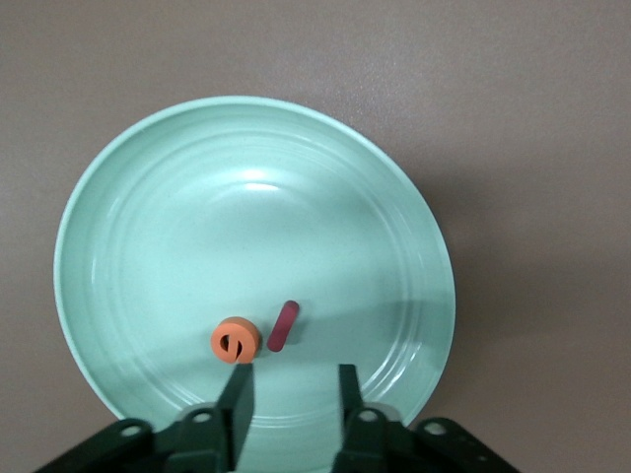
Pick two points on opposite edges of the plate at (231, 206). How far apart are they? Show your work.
Physical size ~ 19.4 cm
Edge pixels: (70, 197), (444, 366)
Size in pixels = sqrt((444 - 70)**2 + (366 - 197)**2) = 410 px
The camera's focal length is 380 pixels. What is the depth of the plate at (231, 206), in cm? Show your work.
Depth = focal length * physical size / size in pixels = 380 * 19.4 / 410 = 18.0 cm
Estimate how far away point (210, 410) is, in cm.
12.0
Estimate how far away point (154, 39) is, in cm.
18.4
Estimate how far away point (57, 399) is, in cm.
23.8
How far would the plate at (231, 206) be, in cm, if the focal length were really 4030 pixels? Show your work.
Depth = focal length * physical size / size in pixels = 4030 * 19.4 / 410 = 190.7 cm
